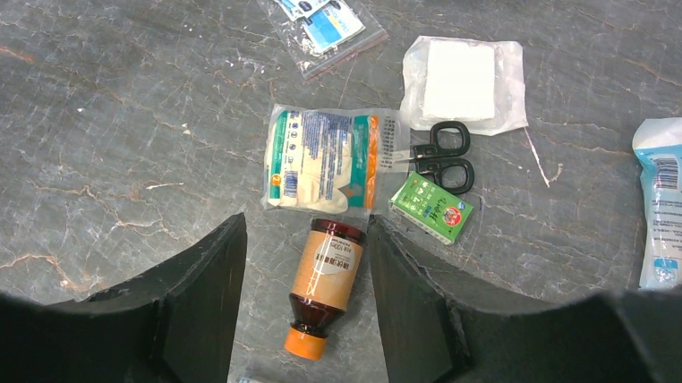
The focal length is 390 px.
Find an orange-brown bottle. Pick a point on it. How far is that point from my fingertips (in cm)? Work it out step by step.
Where the fingertips would meet: pixel (306, 222), depth ~ 15.0 cm
Orange-brown bottle: pixel (319, 297), depth ~ 27.4 cm
Forward = object depth - fingertip depth = 27.4 - 15.0 = 12.4 cm
Right of the fingertips ~ 0.8 cm
Down from the fingertips ~ 6.8 cm
Straight-line distance = sqrt(forward**2 + right**2 + down**2) = sqrt(12.4**2 + 0.8**2 + 6.8**2) = 14.2 cm
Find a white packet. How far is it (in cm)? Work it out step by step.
Pixel: (474, 70)
Edges: (405, 82), (525, 89)
Span in pixels = sqrt((525 - 405)**2 + (89 - 82)**2) = 120 px
Physical span ~ 10.9 cm
Distance = focal length * physical span / span in pixels = 390 * 10.9 / 120 = 35.4 cm
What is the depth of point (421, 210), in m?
0.31
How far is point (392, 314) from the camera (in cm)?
10.7
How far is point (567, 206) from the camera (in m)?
0.32
